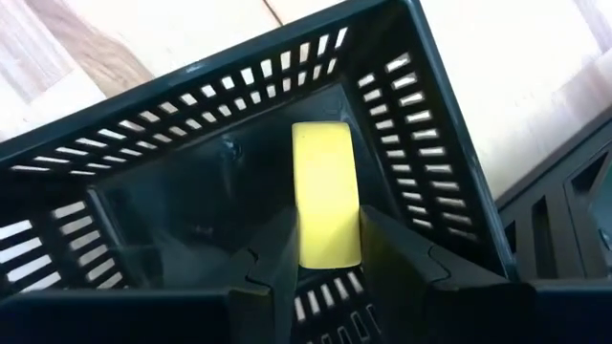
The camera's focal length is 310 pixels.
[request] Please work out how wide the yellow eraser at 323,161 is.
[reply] 2.1 cm
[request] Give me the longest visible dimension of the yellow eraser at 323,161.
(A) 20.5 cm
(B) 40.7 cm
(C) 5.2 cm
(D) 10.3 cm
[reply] (C) 5.2 cm
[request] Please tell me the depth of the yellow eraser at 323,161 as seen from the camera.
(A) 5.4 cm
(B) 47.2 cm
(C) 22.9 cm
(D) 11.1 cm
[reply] (D) 11.1 cm
